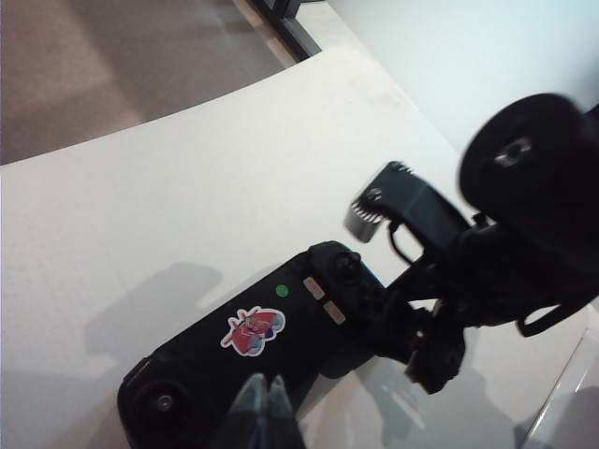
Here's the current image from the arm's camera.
<question>Is the remote control near (216, 375) to the gripper's left or to its right?
1) right 2) left</question>
<answer>2) left</answer>
<question>In a straight line, how far is the sticker near (251, 329) from the fingertips?
1) 32 cm 2) 12 cm 3) 23 cm 4) 16 cm</question>
<answer>3) 23 cm</answer>
<question>How much reach is still needed along the approach axis to get level with the remote control near (216, 375)?
1) 14 cm 2) 9 cm</question>
<answer>1) 14 cm</answer>
